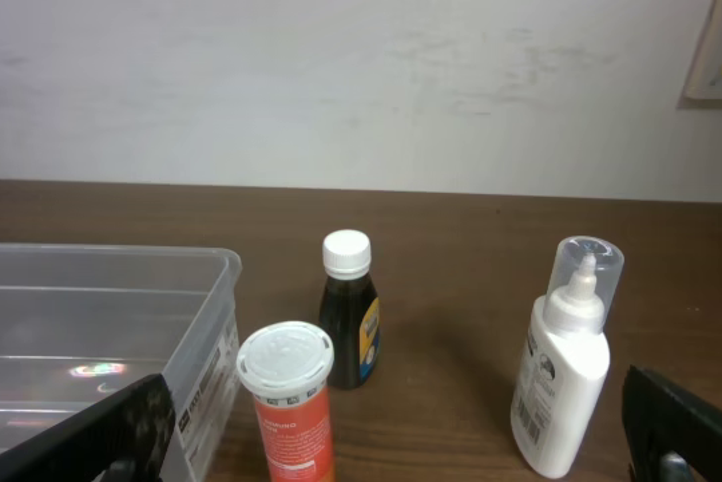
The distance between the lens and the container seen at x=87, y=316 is 12 inches.
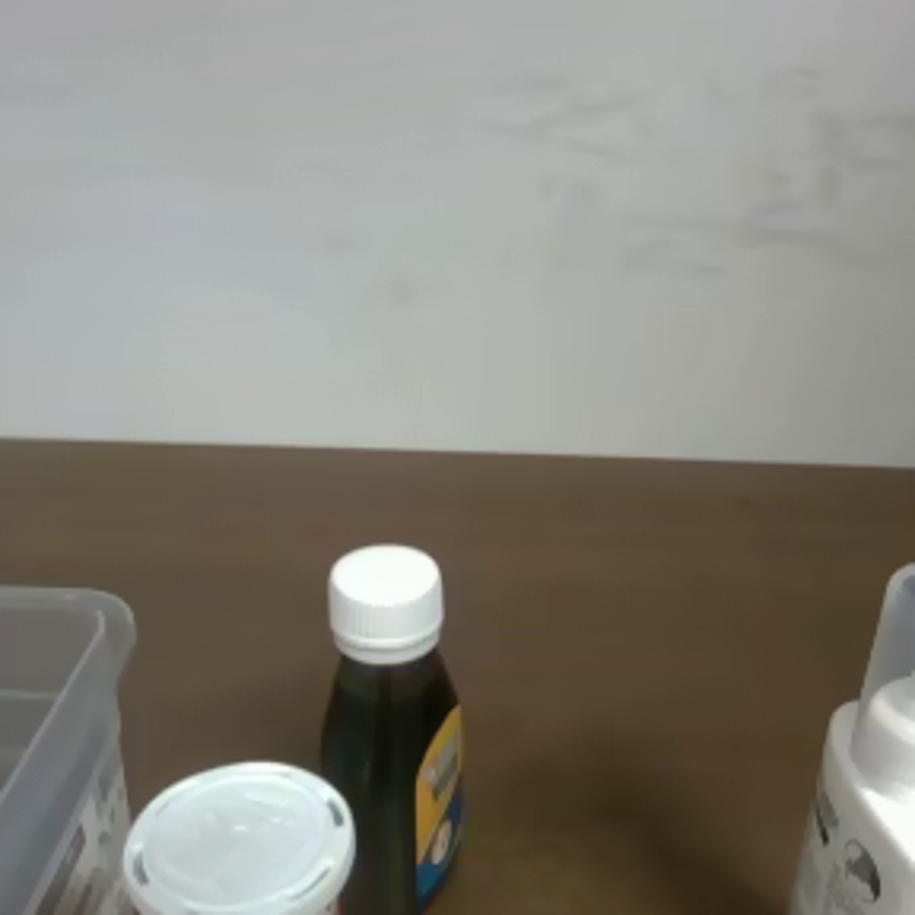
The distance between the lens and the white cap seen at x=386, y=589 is 10 inches.
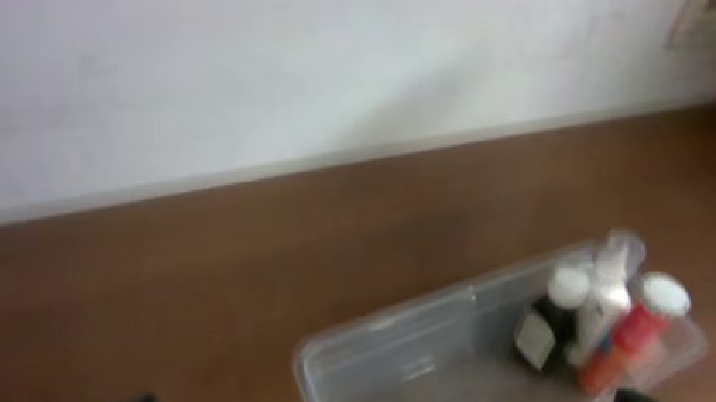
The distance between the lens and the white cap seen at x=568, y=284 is 15 inches.
